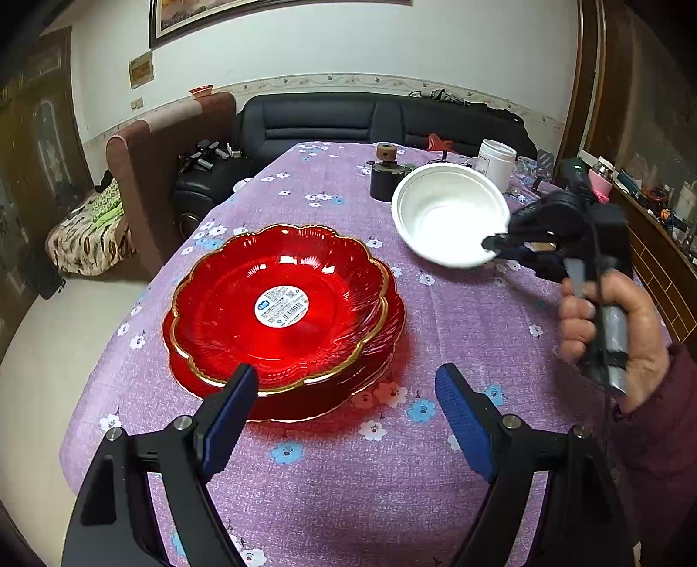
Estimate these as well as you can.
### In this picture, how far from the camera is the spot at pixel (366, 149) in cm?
Around 63.2 cm.

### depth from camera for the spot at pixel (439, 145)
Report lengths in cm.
Around 101.9 cm.

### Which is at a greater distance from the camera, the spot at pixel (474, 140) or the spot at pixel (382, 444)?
The spot at pixel (474, 140).

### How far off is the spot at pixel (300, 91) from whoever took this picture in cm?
Around 135.2 cm.

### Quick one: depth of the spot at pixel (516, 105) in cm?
Around 117.6 cm.

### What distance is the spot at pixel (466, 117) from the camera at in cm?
Around 118.0 cm.

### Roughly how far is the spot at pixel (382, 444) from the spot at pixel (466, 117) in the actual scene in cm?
Around 164.1 cm.

